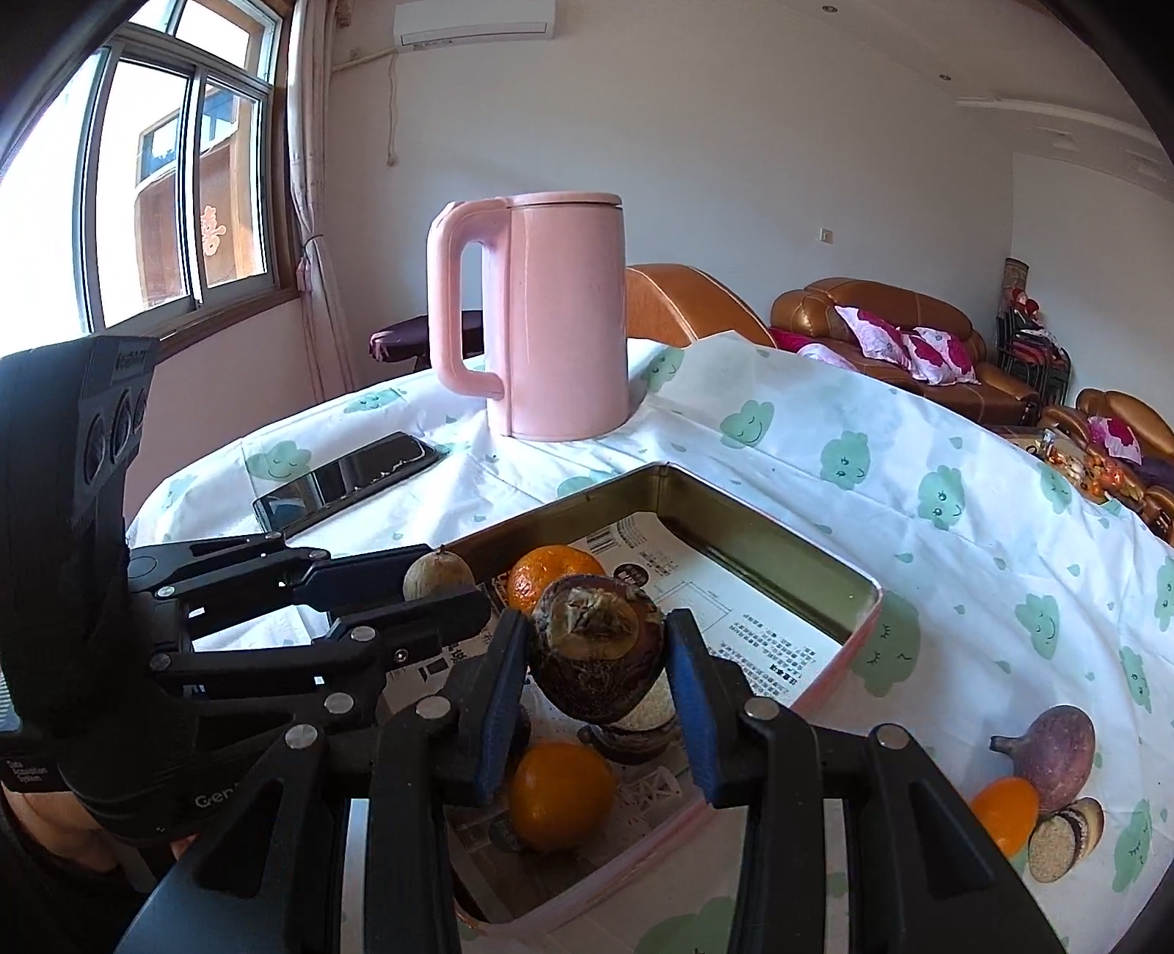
Suppose a depth sensor's output is colored so far things are bright and near things are dark. Which of the small orange near column 564, row 787 or the pink kettle shows up brighter? Answer in JSON. -> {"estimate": "the pink kettle"}
Set down on a tray, which would leave more free space on it, the pink kettle or the mottled fruit near column 596, row 637? Answer in JSON. -> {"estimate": "the mottled fruit"}
When grasped by the same hand, would the pink kettle stick out less far from the fingers than the mottled fruit near column 596, row 637? Answer in JSON. -> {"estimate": "no"}
